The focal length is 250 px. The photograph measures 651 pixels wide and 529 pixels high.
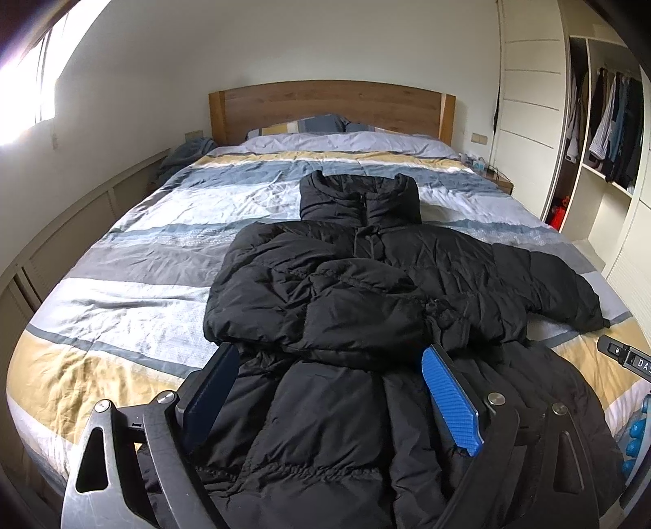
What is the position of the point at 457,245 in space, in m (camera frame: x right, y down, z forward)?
(0.257, -0.064, 0.459)

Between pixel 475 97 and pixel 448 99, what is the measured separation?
1.050ft

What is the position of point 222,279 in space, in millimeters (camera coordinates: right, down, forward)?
(-156, 4, 339)

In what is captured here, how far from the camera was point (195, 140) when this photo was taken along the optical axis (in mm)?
1456

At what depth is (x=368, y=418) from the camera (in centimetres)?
19.3

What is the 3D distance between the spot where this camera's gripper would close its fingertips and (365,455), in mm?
124

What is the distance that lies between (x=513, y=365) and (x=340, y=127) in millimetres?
1733

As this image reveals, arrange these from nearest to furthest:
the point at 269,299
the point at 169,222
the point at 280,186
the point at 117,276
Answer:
the point at 269,299 < the point at 117,276 < the point at 169,222 < the point at 280,186

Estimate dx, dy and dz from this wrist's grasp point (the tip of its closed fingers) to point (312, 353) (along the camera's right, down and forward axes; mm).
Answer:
(-18, 41, 113)

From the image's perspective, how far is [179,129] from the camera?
1.505 metres

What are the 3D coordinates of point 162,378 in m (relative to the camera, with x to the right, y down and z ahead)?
(-0.232, 0.139, 0.267)

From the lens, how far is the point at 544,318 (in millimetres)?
357

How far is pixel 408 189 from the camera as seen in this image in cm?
57.9

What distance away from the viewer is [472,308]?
0.308 m

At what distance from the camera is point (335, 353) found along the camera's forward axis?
23.7cm

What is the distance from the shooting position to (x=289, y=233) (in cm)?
40.5

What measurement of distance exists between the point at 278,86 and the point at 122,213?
4.536 feet

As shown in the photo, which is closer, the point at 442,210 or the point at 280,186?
the point at 442,210

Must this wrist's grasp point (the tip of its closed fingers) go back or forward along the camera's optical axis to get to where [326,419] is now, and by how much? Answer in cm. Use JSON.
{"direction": "forward", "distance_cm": 6.1}

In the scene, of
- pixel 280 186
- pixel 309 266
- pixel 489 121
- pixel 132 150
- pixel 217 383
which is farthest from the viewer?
pixel 489 121

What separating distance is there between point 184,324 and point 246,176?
30.91 inches

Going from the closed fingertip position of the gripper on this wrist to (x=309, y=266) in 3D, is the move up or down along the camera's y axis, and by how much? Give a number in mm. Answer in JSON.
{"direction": "up", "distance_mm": 48}

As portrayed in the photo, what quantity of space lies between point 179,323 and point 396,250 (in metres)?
0.408

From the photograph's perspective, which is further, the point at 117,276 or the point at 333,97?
the point at 333,97

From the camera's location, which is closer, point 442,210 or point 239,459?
point 239,459

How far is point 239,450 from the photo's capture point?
7.01 inches

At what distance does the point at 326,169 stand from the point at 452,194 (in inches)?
21.00
